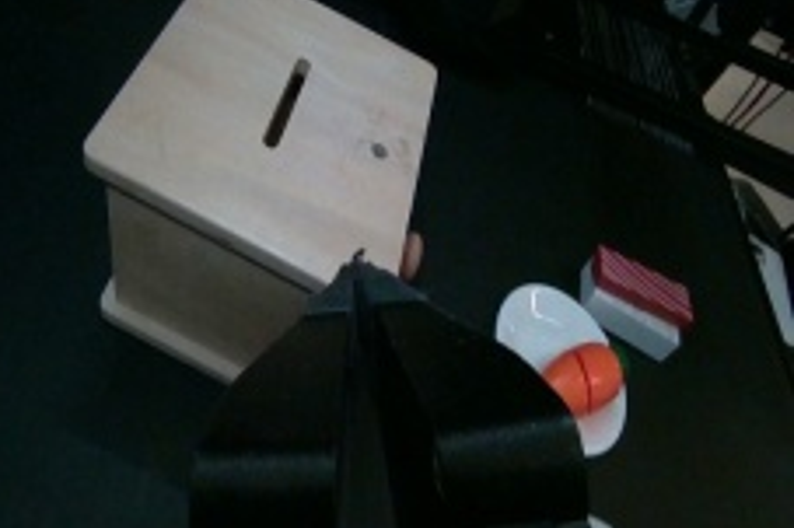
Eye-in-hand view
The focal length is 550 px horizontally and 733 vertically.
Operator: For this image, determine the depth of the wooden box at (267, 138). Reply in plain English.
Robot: Looking through the camera, the wooden box at (267, 138) is about 0.278 metres away.
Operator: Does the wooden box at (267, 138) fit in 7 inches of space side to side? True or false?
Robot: true
